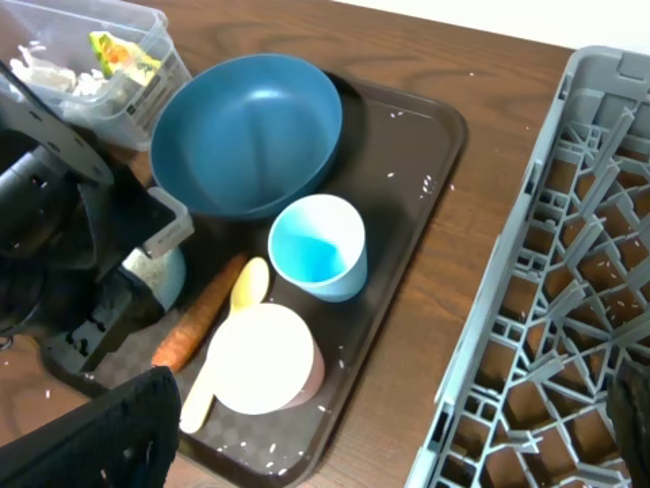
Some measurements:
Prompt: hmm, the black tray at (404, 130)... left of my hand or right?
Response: right

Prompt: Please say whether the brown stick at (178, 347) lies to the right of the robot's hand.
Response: no

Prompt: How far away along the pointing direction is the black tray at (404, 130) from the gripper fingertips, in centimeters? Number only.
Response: 41.2

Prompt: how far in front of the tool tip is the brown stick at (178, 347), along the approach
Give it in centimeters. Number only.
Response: 23.5

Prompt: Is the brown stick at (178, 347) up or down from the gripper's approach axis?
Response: down

